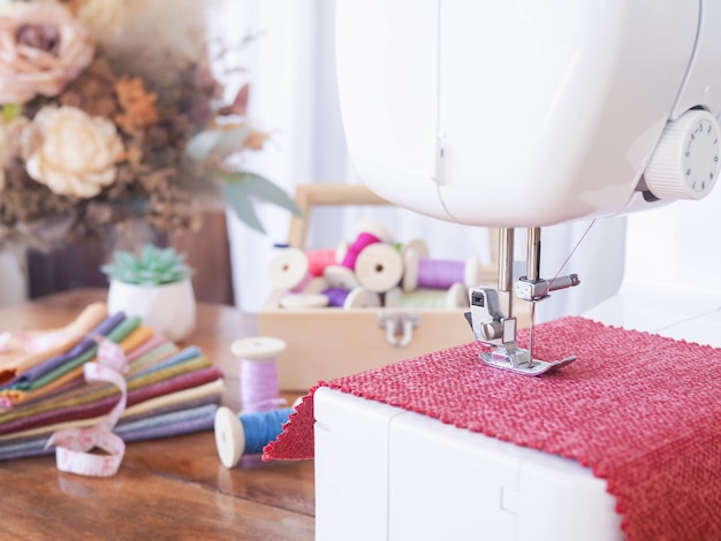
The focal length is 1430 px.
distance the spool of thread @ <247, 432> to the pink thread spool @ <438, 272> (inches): 10.1
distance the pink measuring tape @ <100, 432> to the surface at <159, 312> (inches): 8.4
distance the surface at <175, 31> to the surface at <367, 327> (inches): 11.7
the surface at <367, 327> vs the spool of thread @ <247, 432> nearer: spool of thread @ <247, 432>
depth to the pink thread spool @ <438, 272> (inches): 40.7
